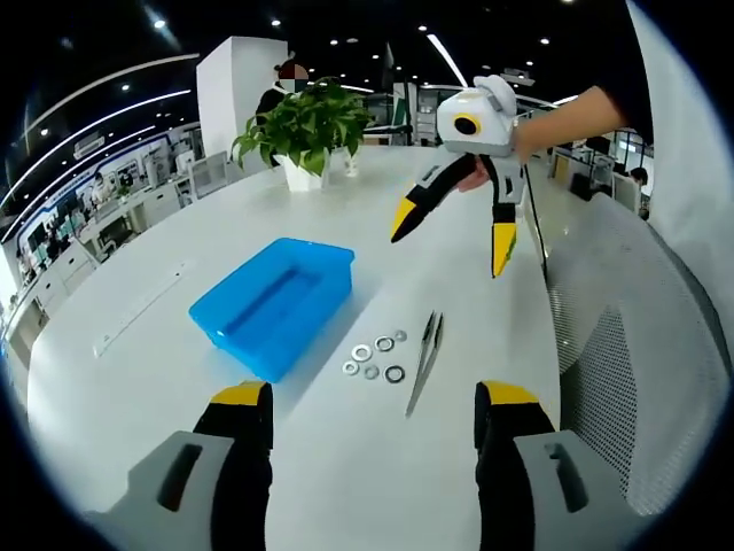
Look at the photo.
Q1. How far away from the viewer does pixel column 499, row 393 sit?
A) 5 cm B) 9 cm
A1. B

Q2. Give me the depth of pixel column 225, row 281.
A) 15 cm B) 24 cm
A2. B

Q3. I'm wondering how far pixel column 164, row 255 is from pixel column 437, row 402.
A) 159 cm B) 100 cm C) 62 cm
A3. C

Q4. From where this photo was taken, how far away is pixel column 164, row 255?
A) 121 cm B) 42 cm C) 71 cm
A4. B

